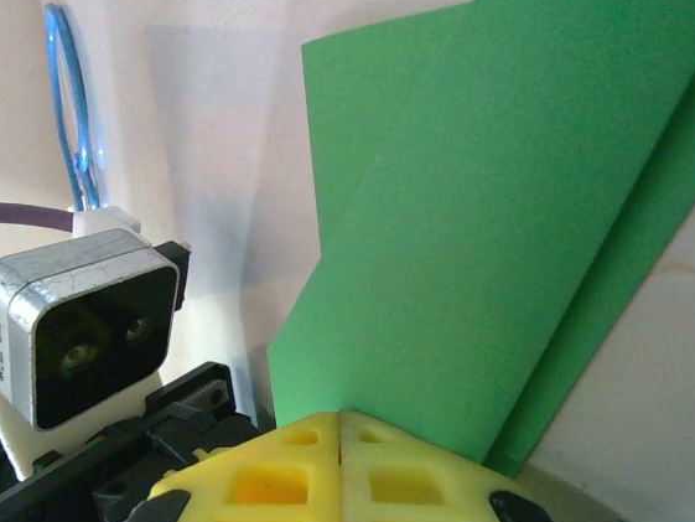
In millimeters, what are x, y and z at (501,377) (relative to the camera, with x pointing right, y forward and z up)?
(22, 70, -17)

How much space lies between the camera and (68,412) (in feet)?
0.448

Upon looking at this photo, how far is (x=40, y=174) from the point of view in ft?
2.059

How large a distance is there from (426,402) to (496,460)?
0.050 ft

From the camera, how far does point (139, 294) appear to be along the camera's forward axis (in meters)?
0.135

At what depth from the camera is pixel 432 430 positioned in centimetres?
8.0

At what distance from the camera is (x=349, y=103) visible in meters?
0.094

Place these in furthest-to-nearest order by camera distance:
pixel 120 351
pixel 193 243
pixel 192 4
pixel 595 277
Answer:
pixel 193 243, pixel 192 4, pixel 120 351, pixel 595 277

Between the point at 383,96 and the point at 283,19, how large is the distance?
0.045 m

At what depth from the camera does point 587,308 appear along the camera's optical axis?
63mm

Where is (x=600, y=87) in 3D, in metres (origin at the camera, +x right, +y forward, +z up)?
(0.028, 0.054, 0.019)

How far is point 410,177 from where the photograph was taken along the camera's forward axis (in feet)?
0.249

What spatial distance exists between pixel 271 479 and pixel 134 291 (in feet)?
0.266

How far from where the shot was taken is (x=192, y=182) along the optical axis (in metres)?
0.203

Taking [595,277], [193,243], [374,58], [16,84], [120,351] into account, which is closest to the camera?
[595,277]

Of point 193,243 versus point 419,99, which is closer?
point 419,99

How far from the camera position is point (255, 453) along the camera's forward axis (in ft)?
0.241

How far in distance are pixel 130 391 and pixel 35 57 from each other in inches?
24.80

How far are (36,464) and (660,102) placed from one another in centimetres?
17.9

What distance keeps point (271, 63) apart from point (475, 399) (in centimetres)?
9.4

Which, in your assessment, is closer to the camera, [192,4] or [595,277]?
[595,277]

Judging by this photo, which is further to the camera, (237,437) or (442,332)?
(237,437)

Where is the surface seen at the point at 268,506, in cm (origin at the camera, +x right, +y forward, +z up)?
(-1.0, 6.0, -3.1)
